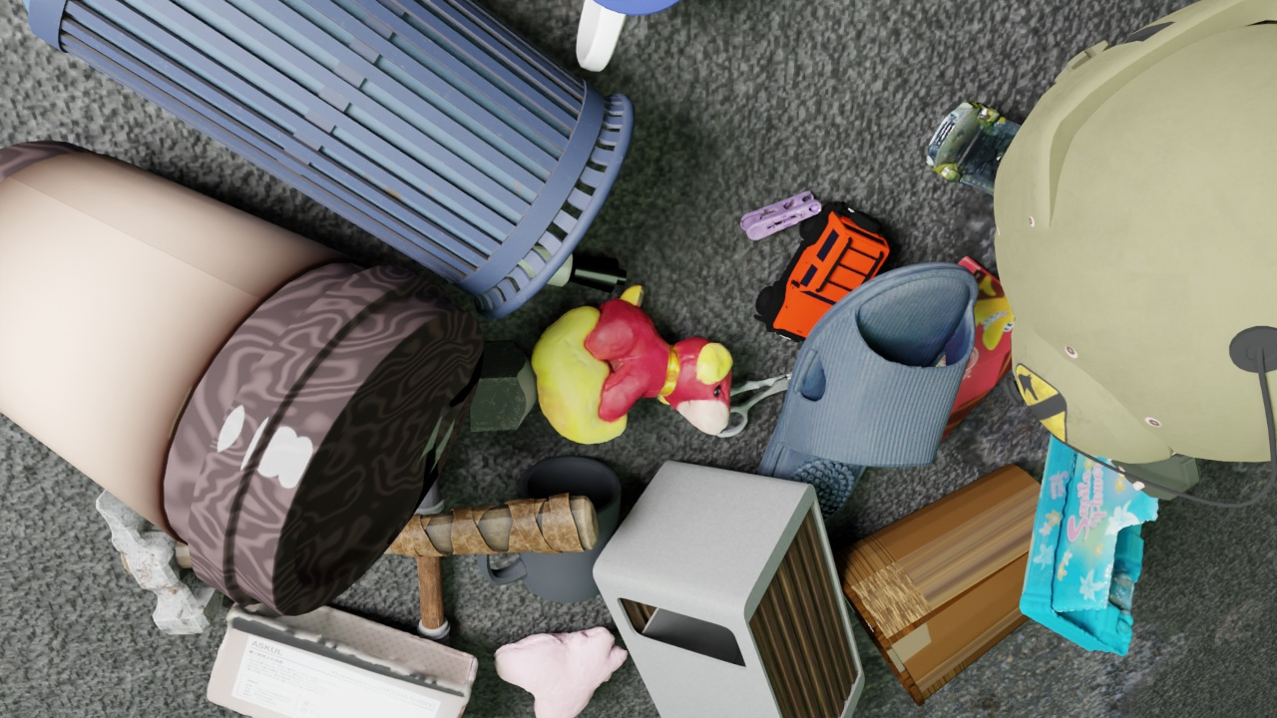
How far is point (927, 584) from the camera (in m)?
0.659
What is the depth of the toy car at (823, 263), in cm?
60.2
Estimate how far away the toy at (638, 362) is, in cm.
60.2
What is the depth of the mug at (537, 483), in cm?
64.7
